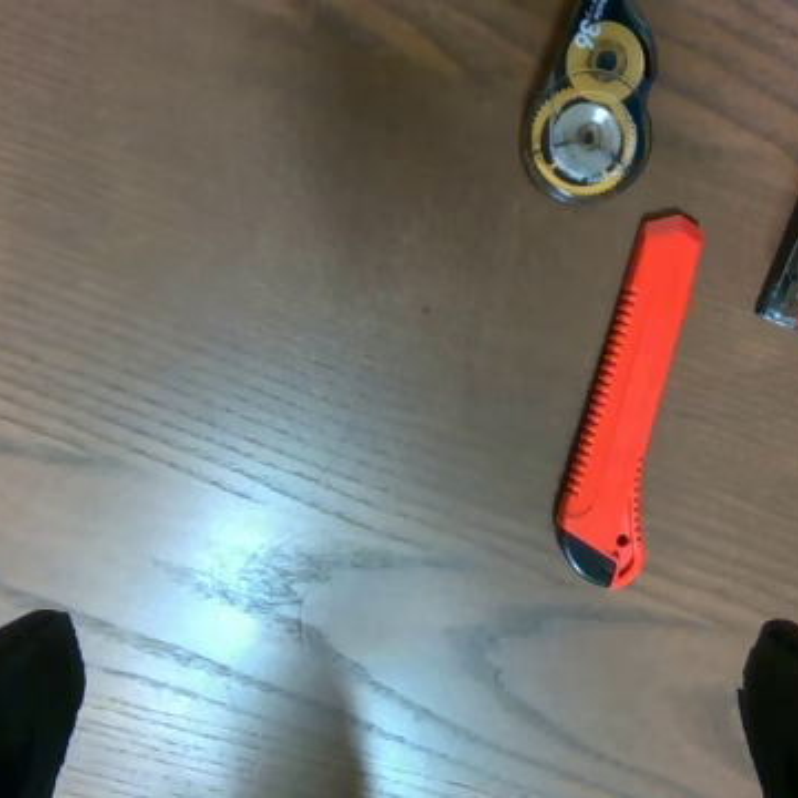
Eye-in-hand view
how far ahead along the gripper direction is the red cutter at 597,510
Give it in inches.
6.5 in
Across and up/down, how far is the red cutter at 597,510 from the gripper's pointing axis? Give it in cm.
Right: 7.5 cm; down: 9.1 cm
